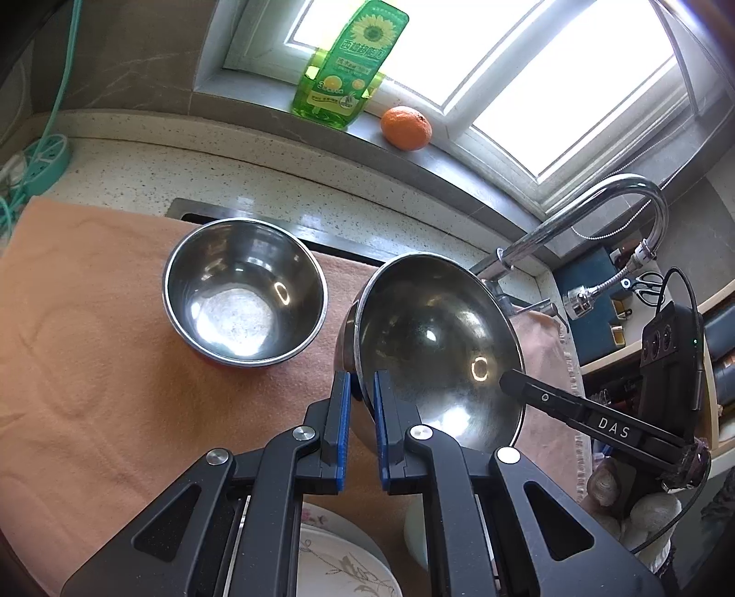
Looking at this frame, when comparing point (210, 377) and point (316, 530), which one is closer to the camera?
point (316, 530)

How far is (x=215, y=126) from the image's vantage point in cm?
27.2

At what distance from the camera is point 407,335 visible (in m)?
0.194

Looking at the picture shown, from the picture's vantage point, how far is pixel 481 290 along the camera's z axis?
0.203 m

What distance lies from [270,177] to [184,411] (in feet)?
1.003

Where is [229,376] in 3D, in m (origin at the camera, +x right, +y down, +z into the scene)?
(-0.098, 0.052, 0.187)

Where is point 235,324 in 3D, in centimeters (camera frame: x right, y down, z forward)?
(-9.3, 1.5, 19.4)

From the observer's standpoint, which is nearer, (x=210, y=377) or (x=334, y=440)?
(x=334, y=440)

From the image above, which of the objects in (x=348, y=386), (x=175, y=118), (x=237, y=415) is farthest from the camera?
(x=175, y=118)

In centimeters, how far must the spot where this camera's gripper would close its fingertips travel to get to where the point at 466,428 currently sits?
9.9

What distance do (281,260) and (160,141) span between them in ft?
0.972

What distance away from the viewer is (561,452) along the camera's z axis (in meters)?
0.349

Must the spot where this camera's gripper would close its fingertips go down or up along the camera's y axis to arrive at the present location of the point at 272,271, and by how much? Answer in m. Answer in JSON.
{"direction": "up", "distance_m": 0.061}

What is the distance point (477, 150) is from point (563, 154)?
280mm

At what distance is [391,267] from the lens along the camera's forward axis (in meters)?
0.170

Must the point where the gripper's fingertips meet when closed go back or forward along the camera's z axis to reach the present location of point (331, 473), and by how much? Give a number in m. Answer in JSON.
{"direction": "back", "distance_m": 0.063}

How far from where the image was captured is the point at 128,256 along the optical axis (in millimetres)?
179

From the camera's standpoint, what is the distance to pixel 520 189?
545 mm

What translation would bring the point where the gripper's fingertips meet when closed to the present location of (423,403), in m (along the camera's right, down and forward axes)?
(0.042, 0.031, 0.048)

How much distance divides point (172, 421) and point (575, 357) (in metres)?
0.699

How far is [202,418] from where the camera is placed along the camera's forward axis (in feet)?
0.539

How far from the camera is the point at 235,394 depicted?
0.604ft

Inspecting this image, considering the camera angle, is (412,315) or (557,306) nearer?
(412,315)

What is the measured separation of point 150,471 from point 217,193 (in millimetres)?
299

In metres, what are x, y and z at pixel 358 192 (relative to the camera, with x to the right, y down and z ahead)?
(-0.005, -0.168, 0.397)

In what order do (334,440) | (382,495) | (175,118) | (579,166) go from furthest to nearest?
(579,166), (175,118), (382,495), (334,440)

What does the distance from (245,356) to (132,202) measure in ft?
0.784
